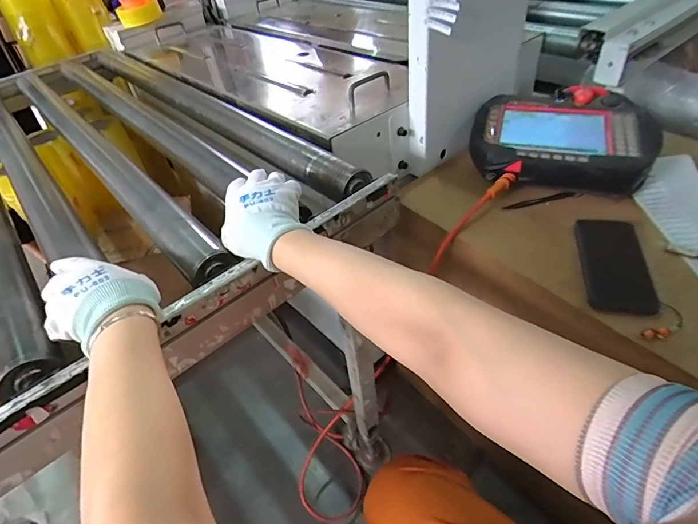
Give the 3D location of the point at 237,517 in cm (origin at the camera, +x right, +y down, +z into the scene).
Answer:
(-24.2, 55.7, 89.2)

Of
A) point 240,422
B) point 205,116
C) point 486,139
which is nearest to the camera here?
point 486,139

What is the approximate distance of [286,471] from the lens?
0.98 metres

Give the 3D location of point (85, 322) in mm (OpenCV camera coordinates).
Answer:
(-229, 52, 356)

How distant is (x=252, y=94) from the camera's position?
59.14 inches

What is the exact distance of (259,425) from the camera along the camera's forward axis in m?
1.07

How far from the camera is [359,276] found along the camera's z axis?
338 millimetres

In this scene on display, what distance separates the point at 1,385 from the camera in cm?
36.4

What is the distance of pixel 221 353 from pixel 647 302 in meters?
1.04

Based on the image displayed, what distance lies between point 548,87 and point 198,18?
3.693 feet

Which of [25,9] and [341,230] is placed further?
[25,9]

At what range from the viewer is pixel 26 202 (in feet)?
1.96

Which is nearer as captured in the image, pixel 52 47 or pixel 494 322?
pixel 494 322

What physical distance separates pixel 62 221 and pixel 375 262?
46.0cm

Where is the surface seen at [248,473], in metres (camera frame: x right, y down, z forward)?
(-0.238, 0.503, 0.974)

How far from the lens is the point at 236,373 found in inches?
46.33

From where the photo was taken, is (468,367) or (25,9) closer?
(468,367)

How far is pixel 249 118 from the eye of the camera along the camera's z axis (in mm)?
724

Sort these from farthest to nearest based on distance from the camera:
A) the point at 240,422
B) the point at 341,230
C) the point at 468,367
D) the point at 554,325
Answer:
the point at 240,422 → the point at 554,325 → the point at 341,230 → the point at 468,367

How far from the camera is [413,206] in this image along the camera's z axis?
2.470 ft

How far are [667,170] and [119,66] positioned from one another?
1287mm

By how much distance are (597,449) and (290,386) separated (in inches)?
40.12

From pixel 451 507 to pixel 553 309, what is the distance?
29.8 centimetres
